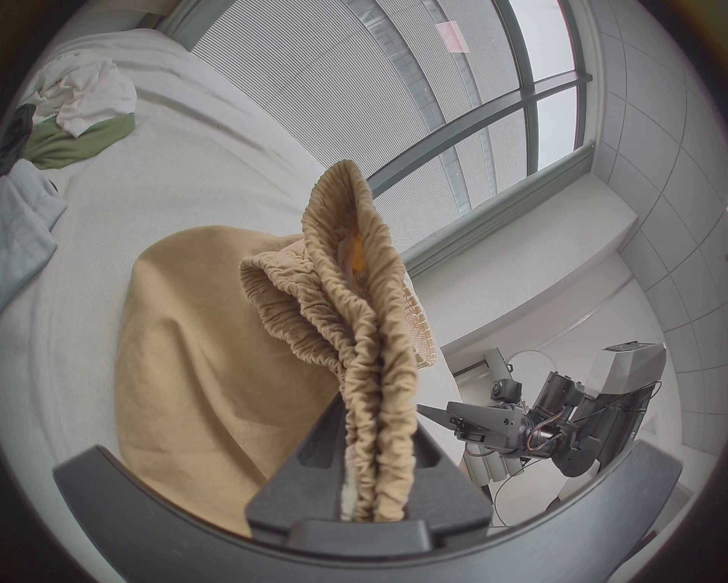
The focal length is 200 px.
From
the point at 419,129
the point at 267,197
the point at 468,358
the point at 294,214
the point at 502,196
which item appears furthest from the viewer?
the point at 468,358

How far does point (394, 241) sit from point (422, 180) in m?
0.559

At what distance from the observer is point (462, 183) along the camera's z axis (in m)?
1.314

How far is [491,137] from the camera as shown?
3.350ft

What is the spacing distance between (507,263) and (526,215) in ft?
1.881

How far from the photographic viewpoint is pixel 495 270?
5.381 feet

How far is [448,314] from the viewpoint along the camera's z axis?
1.800m

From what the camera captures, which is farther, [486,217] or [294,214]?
[486,217]

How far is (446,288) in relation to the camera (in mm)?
1845

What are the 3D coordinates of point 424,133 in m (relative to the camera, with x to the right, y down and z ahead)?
(0.410, -1.066, 1.065)

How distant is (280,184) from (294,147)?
0.424m

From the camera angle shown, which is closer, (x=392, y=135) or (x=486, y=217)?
(x=392, y=135)

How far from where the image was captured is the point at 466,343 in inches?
80.09

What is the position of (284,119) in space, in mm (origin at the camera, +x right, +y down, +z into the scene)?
(-419, -915, 789)

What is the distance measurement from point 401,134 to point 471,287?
1428 millimetres

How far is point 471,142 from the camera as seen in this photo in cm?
105.3

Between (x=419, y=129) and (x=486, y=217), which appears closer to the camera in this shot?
(x=419, y=129)

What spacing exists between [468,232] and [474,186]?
0.424 metres

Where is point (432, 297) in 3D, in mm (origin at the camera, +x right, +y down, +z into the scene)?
(695, 59, 1897)

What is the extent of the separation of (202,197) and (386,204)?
131.1 centimetres

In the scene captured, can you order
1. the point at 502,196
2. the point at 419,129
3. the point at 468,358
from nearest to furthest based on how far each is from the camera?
the point at 419,129, the point at 502,196, the point at 468,358

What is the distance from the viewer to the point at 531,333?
180.3 cm

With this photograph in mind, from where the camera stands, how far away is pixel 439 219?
156.0 cm
